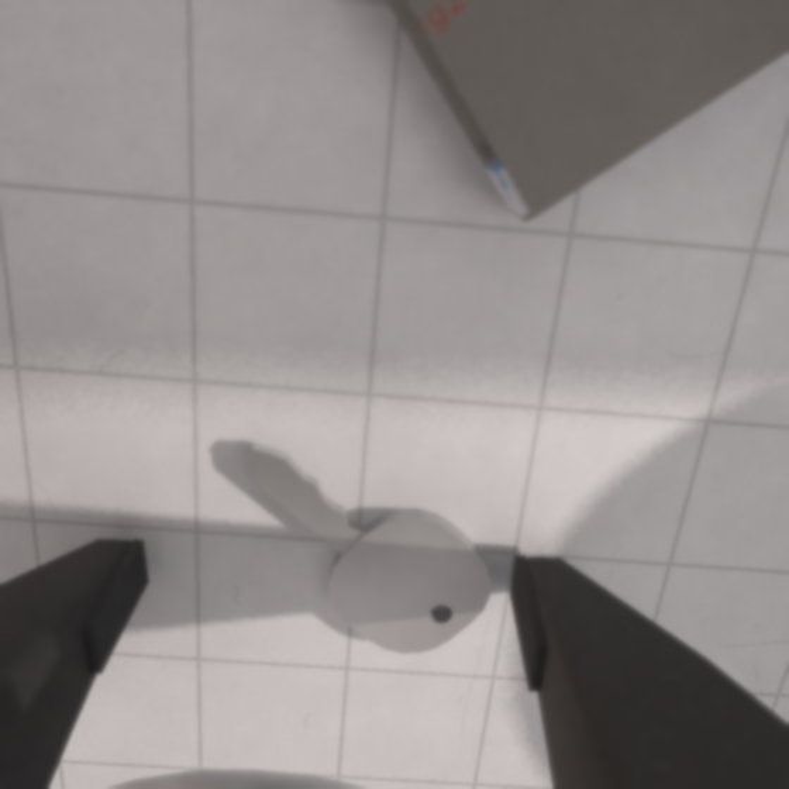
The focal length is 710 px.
The fingertips will meet the key at <385, 561> after a gripper-frame move of 1cm right, 0cm up and 0cm back.
The up/down offset of pixel <371, 55> from the tool axis, in the gripper's own frame, is 8cm up.
In the tool frame, pixel <768, 307> is offset from the fingertips by 7cm right, 5cm up and 1cm forward.
From where the picture was taken, pixel <371, 55> is about 10cm away.
The left/right gap between the gripper fingers and pixel <740, 216> measures 6cm right.
Seen from the camera, pixel <740, 216> lies at a depth of 10cm.
In the gripper's frame, pixel <740, 216> sits relative to its pointing line, up or down, at 6cm up.
